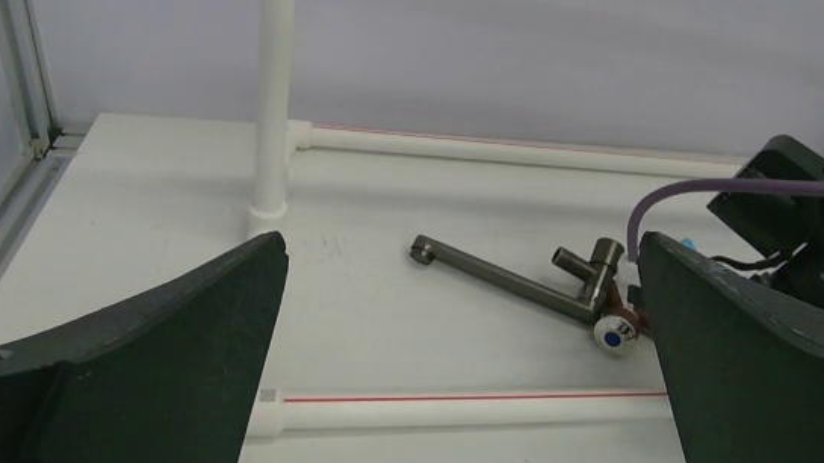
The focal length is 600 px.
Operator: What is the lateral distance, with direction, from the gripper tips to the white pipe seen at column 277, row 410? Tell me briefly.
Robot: About 14.0 centimeters to the left, I think.
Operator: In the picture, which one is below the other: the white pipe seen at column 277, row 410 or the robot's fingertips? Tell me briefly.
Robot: In the picture, the white pipe seen at column 277, row 410 is below the robot's fingertips.
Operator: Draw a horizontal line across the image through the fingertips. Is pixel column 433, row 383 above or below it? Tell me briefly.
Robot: Pixel column 433, row 383 appears below the fingertips in the image.
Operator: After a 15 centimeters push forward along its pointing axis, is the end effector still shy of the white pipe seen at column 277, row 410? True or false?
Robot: False
